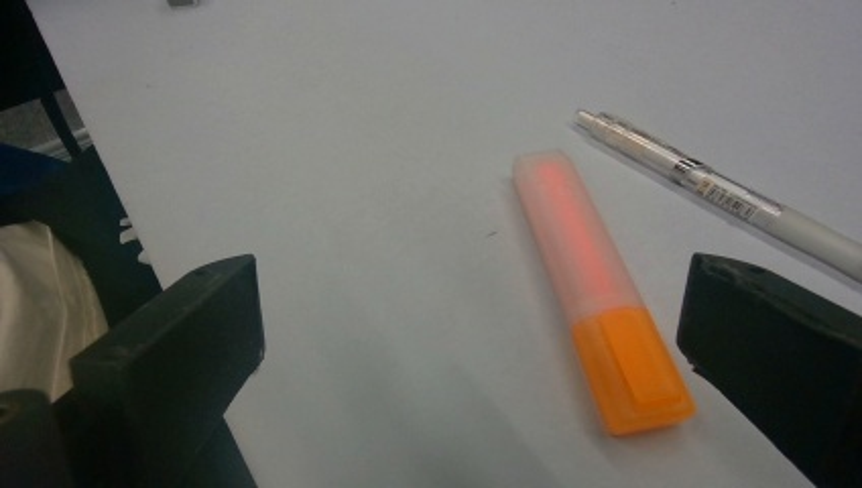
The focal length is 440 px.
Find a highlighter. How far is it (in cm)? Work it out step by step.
Position in the image: (598, 291)
Opposite edges: (521, 158), (655, 427)
Size in the image = √((655 - 521)² + (427 - 158)²) = 301 px
Real size ≈ 11.4 cm
Distance = focal length × real size / size in the image = 440 × 11.4 / 301 = 16.7 cm
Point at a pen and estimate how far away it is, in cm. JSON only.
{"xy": [712, 188], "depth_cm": 18.8}
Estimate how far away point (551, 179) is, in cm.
18.5
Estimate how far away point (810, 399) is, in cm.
6.7
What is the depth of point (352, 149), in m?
0.219
